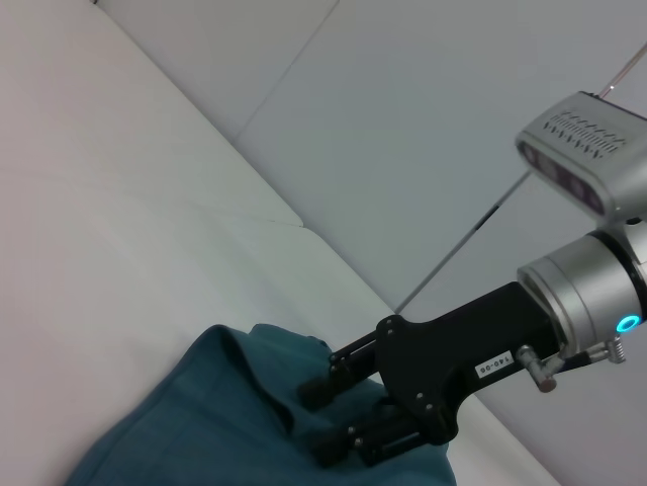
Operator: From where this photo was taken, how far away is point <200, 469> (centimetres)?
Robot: 32.2 centimetres
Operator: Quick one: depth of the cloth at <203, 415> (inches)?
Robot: 14.0 inches
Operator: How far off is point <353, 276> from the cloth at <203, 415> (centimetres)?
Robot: 51.1 centimetres
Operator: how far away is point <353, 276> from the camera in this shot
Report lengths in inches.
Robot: 33.5 inches
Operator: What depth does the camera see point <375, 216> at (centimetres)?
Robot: 87.7 centimetres
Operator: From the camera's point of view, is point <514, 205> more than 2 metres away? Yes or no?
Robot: no
